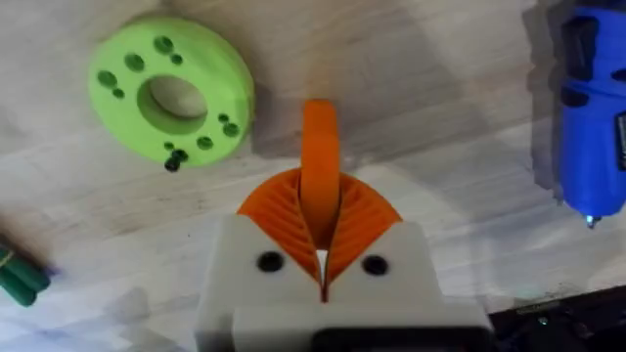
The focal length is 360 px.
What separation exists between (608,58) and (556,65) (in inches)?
1.55

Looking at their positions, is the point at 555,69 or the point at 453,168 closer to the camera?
the point at 555,69

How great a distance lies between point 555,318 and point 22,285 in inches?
19.63

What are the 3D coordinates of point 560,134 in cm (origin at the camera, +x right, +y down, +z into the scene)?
(16.9, -2.5, 24.8)

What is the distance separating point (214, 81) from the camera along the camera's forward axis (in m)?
0.192

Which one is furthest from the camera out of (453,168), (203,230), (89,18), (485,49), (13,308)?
(13,308)

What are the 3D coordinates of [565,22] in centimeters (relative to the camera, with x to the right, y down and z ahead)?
(12.8, -7.7, 18.5)

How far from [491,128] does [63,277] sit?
1.212 feet

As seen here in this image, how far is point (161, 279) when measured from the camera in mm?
322

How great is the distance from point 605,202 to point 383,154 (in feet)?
0.492

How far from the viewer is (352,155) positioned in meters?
0.253

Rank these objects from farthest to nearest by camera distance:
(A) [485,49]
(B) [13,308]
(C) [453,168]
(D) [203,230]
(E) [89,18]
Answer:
(B) [13,308] → (D) [203,230] → (C) [453,168] → (A) [485,49] → (E) [89,18]

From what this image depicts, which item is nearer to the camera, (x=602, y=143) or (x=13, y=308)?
(x=602, y=143)

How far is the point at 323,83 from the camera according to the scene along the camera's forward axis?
0.219m

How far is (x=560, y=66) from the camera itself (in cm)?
22.1

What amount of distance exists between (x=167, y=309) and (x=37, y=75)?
0.241m

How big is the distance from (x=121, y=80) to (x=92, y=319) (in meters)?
0.280

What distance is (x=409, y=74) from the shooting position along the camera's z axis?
8.62 inches

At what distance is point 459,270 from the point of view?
0.340 m

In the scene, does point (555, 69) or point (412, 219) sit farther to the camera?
point (412, 219)

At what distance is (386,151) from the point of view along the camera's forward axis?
0.826ft

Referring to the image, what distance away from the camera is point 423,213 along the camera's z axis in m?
0.292

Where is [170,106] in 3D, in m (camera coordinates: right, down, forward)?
(-0.090, -0.040, 0.219)
